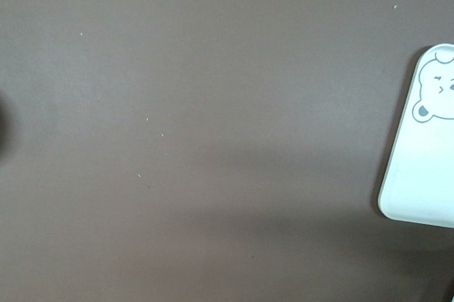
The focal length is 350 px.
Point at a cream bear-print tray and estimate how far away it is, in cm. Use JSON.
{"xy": [422, 188], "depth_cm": 56.0}
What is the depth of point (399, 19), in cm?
50.6
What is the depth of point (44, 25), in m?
0.490
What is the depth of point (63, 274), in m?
0.571
